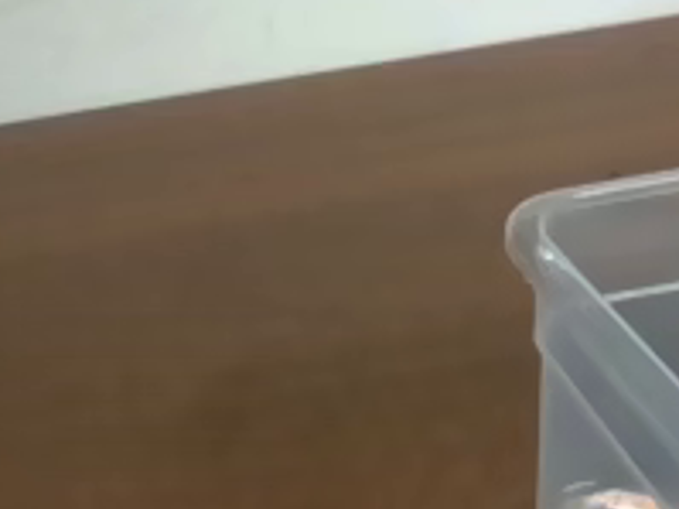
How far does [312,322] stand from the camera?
16.98 inches

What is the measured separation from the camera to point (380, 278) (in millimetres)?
457

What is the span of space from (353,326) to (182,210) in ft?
0.383

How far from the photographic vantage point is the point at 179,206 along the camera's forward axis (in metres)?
0.509

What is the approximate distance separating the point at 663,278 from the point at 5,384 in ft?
0.730

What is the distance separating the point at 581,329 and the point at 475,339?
6.18 inches

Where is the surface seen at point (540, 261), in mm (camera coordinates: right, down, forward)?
(46, 2, 287)

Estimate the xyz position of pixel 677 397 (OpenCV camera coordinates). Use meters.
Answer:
(0.064, 0.028, 0.242)

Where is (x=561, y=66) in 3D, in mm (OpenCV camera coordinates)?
(112, -100, 633)

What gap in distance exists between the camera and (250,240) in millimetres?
484

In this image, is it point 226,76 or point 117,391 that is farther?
point 226,76

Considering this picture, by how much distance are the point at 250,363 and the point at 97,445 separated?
0.223 ft

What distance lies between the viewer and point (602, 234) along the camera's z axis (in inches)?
12.21

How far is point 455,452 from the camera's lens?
37.1 cm

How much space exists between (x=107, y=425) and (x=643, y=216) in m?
0.182

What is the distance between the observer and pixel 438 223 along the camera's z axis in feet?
1.618

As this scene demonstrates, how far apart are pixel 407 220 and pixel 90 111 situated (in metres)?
0.205

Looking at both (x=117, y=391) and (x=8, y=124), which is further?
(x=8, y=124)

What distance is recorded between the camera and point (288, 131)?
22.56 inches

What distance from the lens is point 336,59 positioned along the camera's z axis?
2.085 feet
